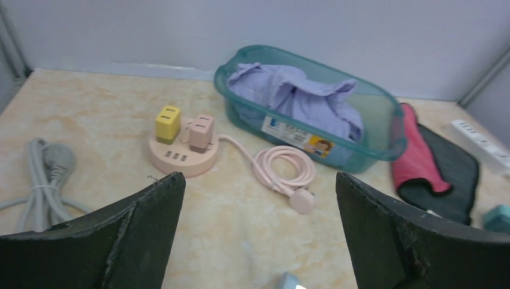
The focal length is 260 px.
Which side should the gripper move toward to decrease its distance from the pink plug near <202, 126>? Answer in JSON.
=> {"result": "left"}
Spatially speaking, is the yellow plug near <169, 117> on the right-hand side of the gripper? Answer in JSON.
=> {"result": false}
